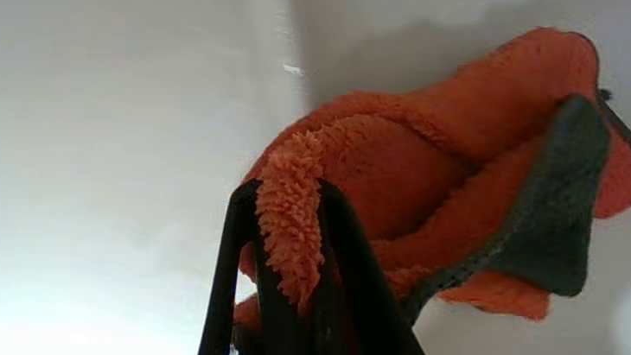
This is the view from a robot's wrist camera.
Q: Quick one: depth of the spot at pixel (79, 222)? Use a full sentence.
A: Looking through the camera, the spot at pixel (79, 222) is about 284 millimeters away.
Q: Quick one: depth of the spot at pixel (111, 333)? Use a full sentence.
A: Looking through the camera, the spot at pixel (111, 333) is about 286 millimeters away.
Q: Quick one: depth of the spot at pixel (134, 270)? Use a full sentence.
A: Looking through the camera, the spot at pixel (134, 270) is about 280 millimeters away.
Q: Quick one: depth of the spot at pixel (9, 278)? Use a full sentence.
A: Looking through the camera, the spot at pixel (9, 278) is about 296 millimeters away.
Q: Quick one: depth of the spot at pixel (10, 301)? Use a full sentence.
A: Looking through the camera, the spot at pixel (10, 301) is about 297 millimeters away.
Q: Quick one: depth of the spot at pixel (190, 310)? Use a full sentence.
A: Looking through the camera, the spot at pixel (190, 310) is about 274 millimeters away.
